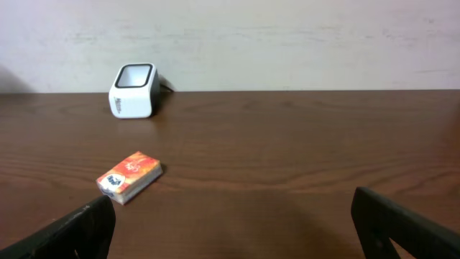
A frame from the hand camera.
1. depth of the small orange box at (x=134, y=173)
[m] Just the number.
0.313
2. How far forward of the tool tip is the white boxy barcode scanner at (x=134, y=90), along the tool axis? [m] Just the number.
0.392
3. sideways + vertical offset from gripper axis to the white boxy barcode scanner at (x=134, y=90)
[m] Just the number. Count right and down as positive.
(-0.193, 0.055)
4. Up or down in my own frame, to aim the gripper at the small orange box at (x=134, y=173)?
down
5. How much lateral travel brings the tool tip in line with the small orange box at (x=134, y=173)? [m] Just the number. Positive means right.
-0.127
